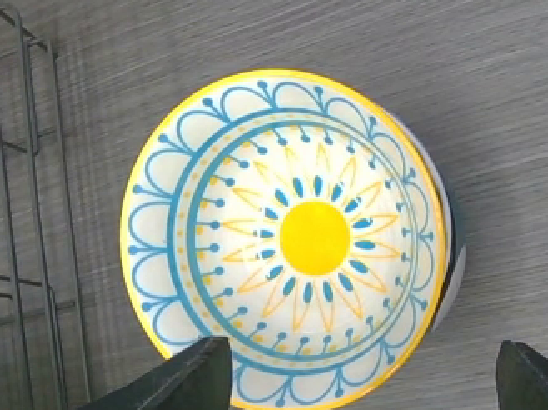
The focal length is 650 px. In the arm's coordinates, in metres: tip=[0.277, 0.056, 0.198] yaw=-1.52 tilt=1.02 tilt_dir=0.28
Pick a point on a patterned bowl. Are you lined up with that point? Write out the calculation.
Patterned bowl: pixel (287, 224)
Where the gripper would land if it went straight down: (497, 347)
Error right in the picture ≈ -0.073 m
Error up in the picture ≈ 0.052 m
Picture right, in the arm's axes = (cos(yaw), sin(yaw)) = (cos(-1.52), sin(-1.52)) = (0.051, -0.999)
Picture up, in the arm's axes = (-sin(yaw), cos(yaw)) = (0.999, 0.051)
Move = error right · picture right + error up · picture up = -0.073 · (0.051, -0.999) + 0.052 · (0.999, 0.051) = (0.048, 0.076) m
New position = tip + move = (0.277, 0.056) + (0.048, 0.076) = (0.325, 0.132) m
Distance to move = √(0.048² + 0.076²) = 0.090 m
Lined up (within 0.02 m)? 0.090 ≥ 0.02, so no
